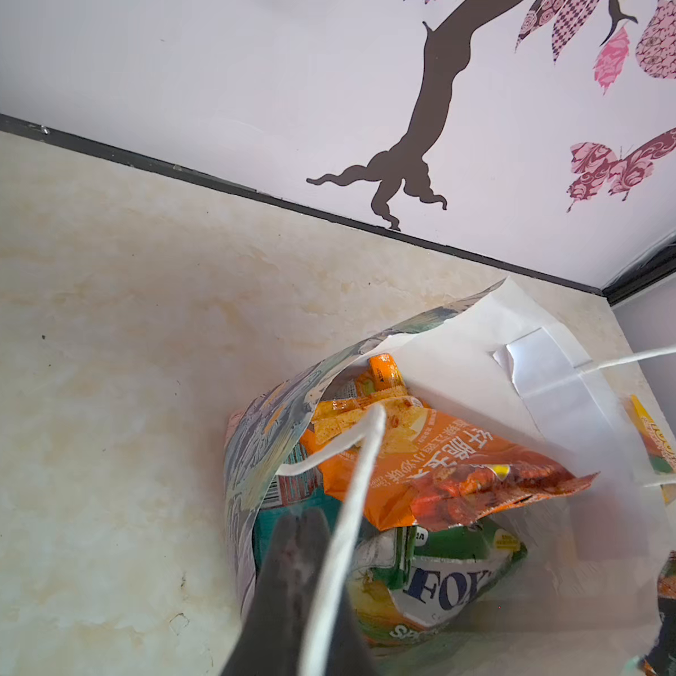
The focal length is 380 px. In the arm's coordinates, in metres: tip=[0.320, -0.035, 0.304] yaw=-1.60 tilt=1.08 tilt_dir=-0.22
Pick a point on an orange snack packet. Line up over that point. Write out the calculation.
Orange snack packet: at (449, 475)
Where the gripper would land: (235, 558)
Offset right in the picture ≈ 0.105 m
Offset up in the picture ≈ 0.034 m
Picture right, in the arm's axes = (cos(yaw), sin(yaw)) = (cos(-1.60), sin(-1.60)) = (-0.029, -1.000)
Picture up, in the arm's axes = (-sin(yaw), cos(yaw)) = (1.000, -0.029)
Move = offset right × picture right + offset up × picture up = 0.105 × (-0.029, -1.000) + 0.034 × (1.000, -0.029) = (0.031, -0.106) m
New position = tip + move = (0.320, -0.035) + (0.031, -0.106) = (0.351, -0.141) m
Distance to move = √(0.031² + (-0.106)²) = 0.110 m
Lined up to begin with (within 0.02 m)? 0.110 ≥ 0.02, so no
